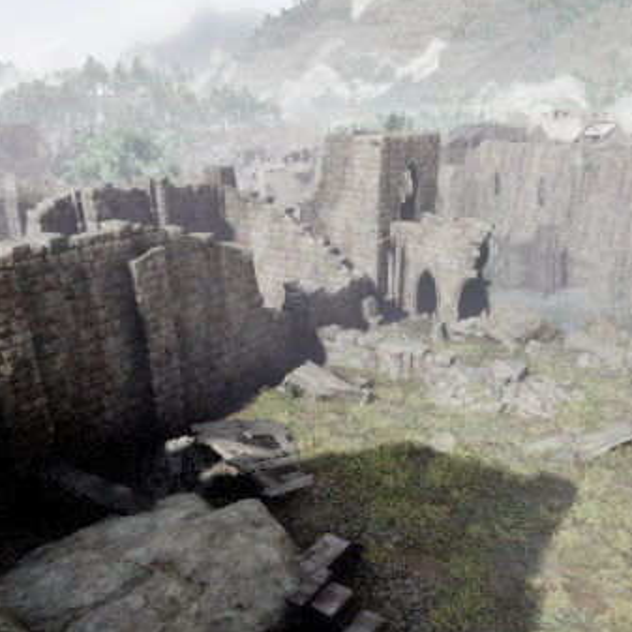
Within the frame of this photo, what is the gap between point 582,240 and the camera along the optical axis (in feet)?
191

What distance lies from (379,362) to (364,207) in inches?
494

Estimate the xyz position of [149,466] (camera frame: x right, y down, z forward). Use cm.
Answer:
(-533, 490, 1904)

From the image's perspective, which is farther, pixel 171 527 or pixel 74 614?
pixel 171 527

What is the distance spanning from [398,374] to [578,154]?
65.5m

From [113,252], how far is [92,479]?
6.94m

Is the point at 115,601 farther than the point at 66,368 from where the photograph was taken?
No

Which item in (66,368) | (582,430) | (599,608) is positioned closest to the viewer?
(599,608)

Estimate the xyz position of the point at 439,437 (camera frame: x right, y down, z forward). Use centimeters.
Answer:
(425, 421, 1984)

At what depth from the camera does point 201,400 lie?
2346cm

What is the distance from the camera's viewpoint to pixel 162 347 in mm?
20889

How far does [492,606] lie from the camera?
12161 millimetres

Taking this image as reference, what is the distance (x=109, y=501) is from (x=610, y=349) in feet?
80.1

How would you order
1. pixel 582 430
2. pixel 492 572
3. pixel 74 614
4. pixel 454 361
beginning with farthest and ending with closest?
pixel 454 361
pixel 582 430
pixel 492 572
pixel 74 614

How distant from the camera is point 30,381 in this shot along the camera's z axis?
17.1m

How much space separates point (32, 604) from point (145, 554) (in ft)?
7.57

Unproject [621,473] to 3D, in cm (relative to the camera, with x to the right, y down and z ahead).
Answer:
(933, 481, 1728)

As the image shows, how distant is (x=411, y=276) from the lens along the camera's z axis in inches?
1432

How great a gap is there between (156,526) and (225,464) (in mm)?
3926

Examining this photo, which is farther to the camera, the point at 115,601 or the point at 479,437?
the point at 479,437

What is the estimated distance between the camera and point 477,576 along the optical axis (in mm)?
13172

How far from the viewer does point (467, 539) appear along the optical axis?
14673mm

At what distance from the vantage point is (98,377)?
1939 centimetres
